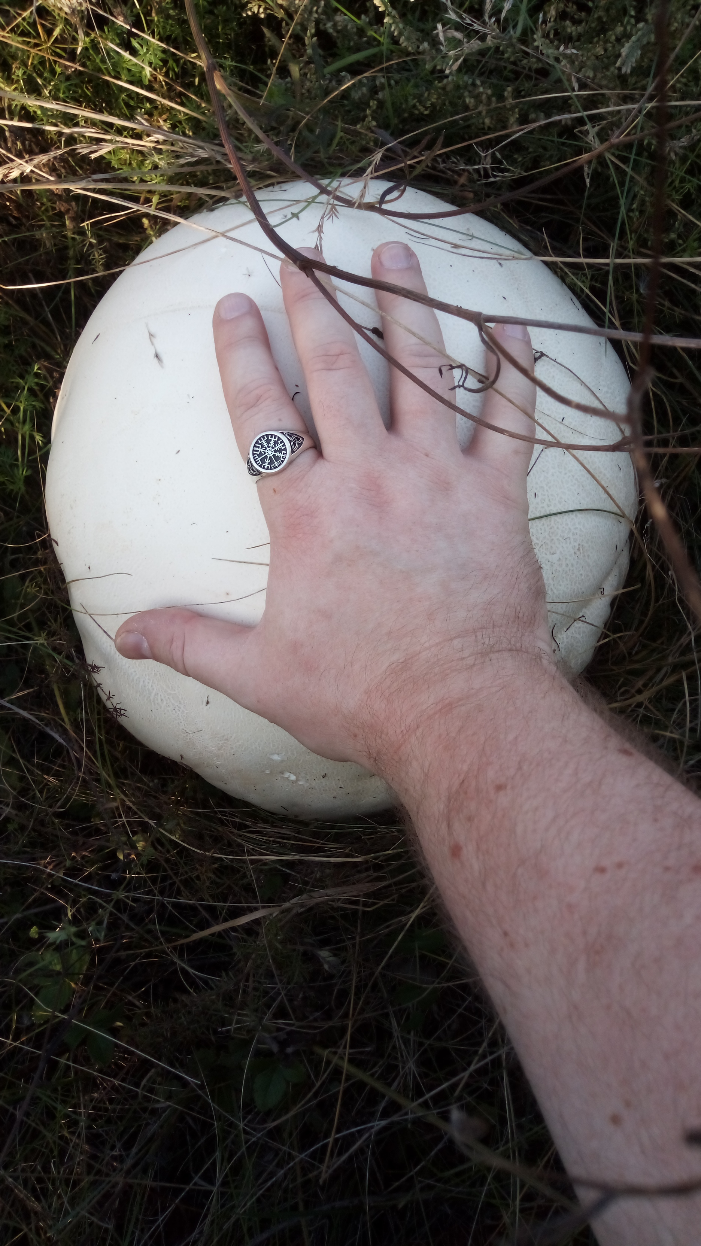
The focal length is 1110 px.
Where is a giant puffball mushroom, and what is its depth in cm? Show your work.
Position in the image: (201, 491)
Opposite edges: (71, 601), (570, 297)
Size in pixels = sqrt((570 - 71)**2 + (601 - 297)**2) = 584 px
Actual size ~ 22.5 cm
Depth = focal length * actual size / size in pixels = 1110 * 22.5 / 584 = 42.8 cm
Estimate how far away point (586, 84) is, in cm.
48.2
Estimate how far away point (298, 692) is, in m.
0.39
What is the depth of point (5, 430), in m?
0.54
